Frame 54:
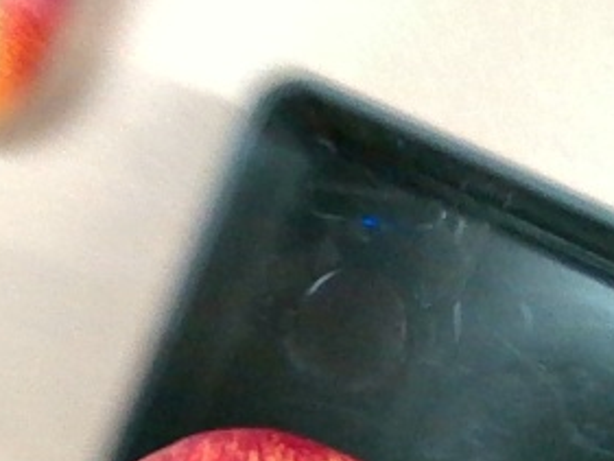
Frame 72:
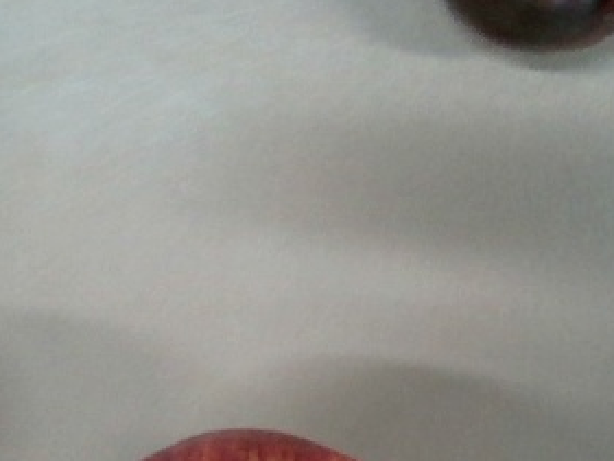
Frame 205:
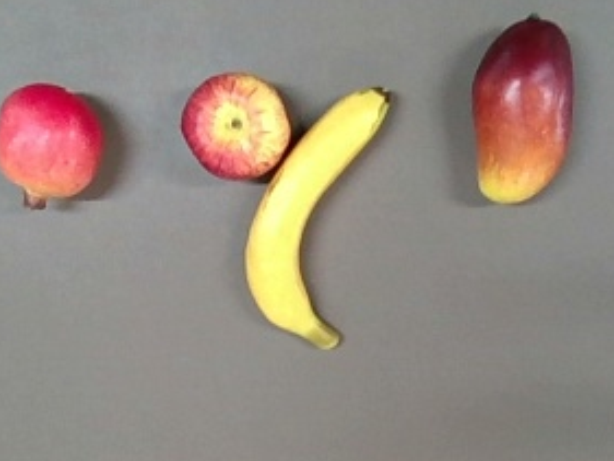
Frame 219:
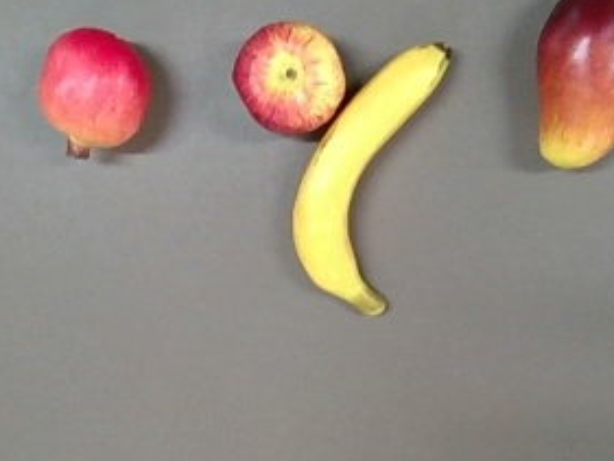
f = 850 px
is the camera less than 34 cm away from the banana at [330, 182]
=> No.
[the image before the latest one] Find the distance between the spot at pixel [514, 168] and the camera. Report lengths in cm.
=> 58.5 cm.
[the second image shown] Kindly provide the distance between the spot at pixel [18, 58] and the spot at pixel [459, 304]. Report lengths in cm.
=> 13.3 cm.
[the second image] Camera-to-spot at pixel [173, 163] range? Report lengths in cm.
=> 22.8 cm.
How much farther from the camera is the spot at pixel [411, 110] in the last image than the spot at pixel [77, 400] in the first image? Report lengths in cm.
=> 25.4 cm.
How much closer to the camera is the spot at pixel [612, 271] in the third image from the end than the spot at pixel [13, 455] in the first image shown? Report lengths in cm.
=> 11.8 cm.
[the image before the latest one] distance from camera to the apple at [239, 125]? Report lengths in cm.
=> 58.3 cm.
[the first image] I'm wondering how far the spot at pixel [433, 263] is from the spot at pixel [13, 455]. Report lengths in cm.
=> 19.0 cm.
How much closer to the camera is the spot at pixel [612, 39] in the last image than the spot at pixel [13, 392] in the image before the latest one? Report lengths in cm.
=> 12.3 cm.
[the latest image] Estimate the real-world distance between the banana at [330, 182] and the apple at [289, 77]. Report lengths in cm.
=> 7.4 cm.
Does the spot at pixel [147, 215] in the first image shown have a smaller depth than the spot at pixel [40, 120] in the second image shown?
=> No.
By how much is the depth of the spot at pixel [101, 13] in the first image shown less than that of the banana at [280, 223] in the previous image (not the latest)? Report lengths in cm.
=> 27.5 cm.
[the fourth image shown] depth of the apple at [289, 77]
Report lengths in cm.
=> 56.6 cm.
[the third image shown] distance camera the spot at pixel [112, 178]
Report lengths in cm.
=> 65.7 cm.
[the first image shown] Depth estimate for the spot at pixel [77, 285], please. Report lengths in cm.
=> 33.7 cm.
